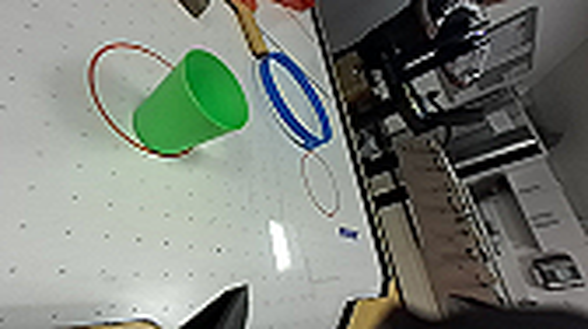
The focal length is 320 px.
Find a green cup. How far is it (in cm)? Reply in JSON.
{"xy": [187, 103], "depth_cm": 24.9}
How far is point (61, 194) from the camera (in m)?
0.222
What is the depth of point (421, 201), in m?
2.127
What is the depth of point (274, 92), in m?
0.509
